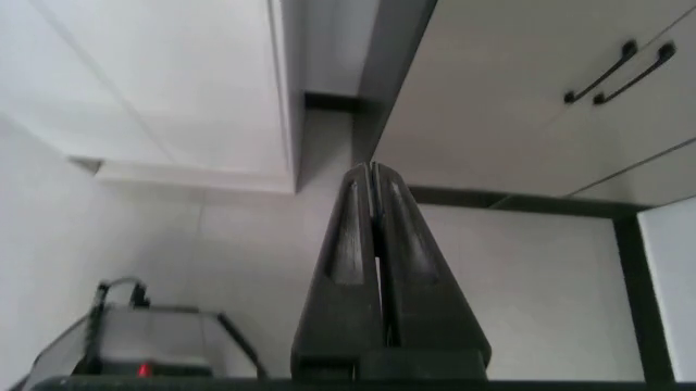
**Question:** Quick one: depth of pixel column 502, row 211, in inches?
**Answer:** 45.3

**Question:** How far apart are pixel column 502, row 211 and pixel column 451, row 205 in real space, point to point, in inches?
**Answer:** 7.1

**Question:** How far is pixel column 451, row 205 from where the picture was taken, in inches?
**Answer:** 44.2

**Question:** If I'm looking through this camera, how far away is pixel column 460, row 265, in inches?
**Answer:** 41.9

